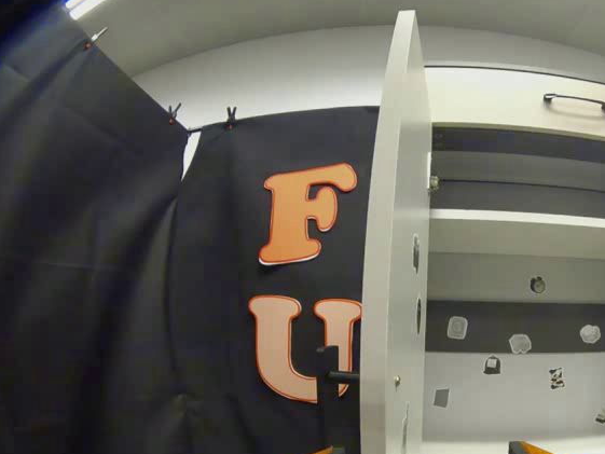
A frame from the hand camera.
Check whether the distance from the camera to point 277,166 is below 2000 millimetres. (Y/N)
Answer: Y.
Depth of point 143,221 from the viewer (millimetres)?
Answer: 1059
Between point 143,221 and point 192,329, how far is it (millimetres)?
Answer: 417
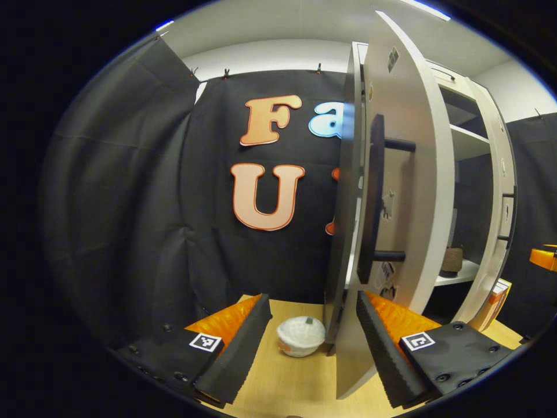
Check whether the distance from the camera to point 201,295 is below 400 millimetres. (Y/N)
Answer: N.
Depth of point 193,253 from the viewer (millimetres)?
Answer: 730
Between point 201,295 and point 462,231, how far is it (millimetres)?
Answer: 1211
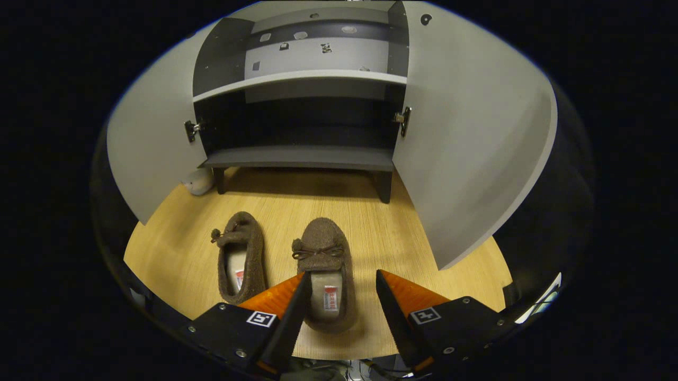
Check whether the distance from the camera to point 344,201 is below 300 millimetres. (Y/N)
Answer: N.
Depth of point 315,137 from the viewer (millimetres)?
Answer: 522
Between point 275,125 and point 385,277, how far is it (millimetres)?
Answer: 743
